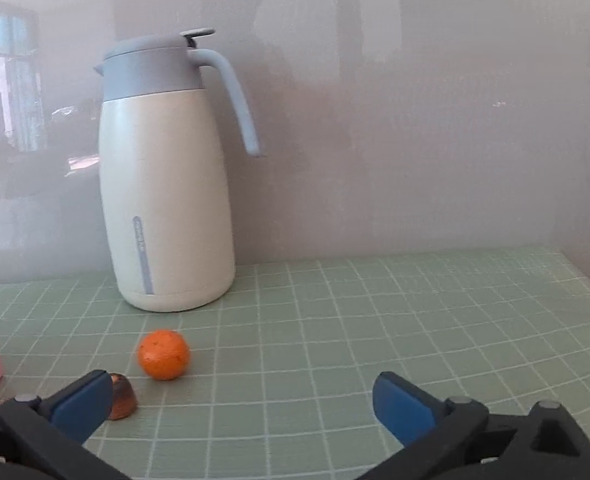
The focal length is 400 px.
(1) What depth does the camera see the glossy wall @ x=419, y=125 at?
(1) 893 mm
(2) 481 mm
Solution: 2
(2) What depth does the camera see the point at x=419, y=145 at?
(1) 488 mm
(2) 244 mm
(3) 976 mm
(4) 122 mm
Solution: 1
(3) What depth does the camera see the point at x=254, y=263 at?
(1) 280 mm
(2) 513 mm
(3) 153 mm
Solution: 2
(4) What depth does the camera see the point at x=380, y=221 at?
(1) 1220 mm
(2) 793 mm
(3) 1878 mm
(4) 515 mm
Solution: 4
